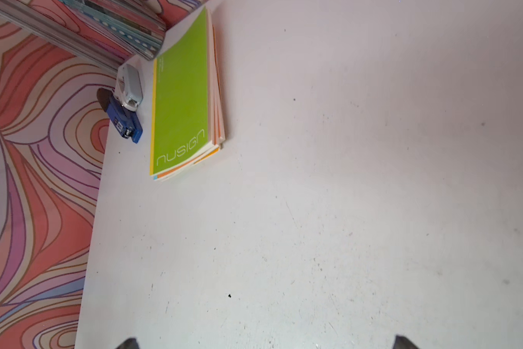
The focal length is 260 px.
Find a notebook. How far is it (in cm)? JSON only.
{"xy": [188, 136], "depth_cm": 38.0}
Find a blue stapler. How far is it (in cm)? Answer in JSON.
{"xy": [124, 118], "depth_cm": 55.0}
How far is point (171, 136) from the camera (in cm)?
41.2
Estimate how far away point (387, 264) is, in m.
0.21
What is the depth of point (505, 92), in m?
0.18
